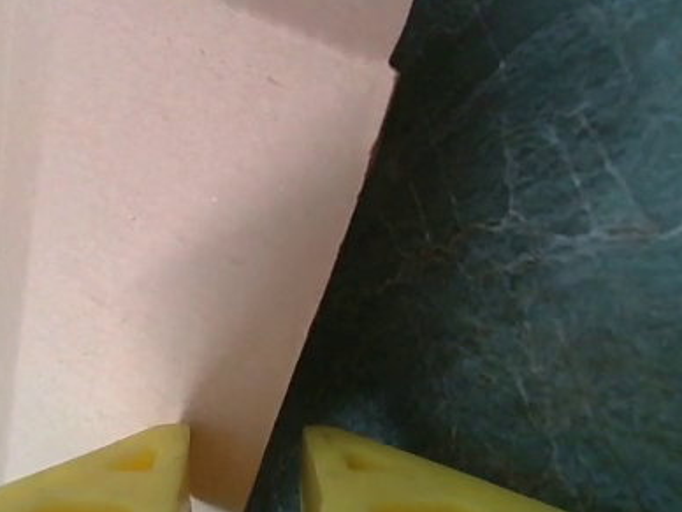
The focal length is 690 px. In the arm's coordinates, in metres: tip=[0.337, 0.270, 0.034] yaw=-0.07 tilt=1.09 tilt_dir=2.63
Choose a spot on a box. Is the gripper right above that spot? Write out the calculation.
Box: pixel (159, 136)
Where the gripper would land: (255, 458)
Error right in the image: about 0.008 m (measured in the arm's xy plane; from this camera angle, the point appears left of the landing spot)
Error up in the image: about 0.044 m
Image right, in the arm's axes = (cos(yaw), sin(yaw)) = (cos(-0.07), sin(-0.07)) = (0.998, -0.070)
Image up, in the arm's axes = (-sin(yaw), cos(yaw)) = (0.070, 0.998)
Move = error right * image right + error up * image up = 0.008 * (0.998, -0.070) + 0.044 * (0.070, 0.998) = (0.011, 0.043) m
Goal = tip + move = (0.337, 0.270) + (0.011, 0.043) = (0.348, 0.313) m
Length of the move = sqrt(0.011^2 + 0.043^2) = 0.044 m
Lined up (within 0.02 m)? 0.044 >= 0.02, so no
